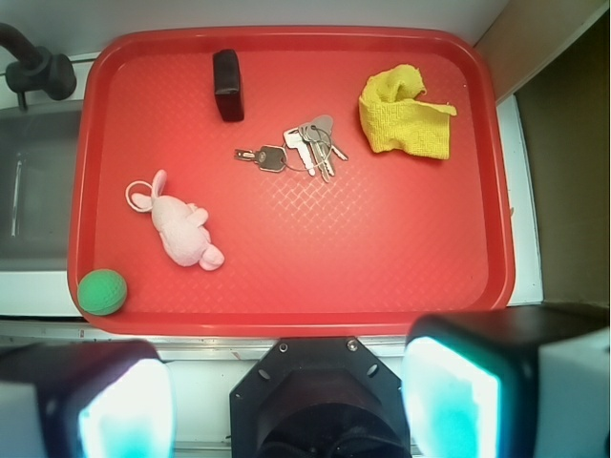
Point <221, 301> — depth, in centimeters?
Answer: Close to 28.1 cm.
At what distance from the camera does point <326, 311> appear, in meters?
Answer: Depth: 0.281 m.
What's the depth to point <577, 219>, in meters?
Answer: The depth is 0.252 m.
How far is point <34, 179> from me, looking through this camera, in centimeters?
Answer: Depth: 29.7 cm.
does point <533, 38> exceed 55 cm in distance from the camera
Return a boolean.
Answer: False
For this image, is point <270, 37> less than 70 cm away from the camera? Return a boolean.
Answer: True
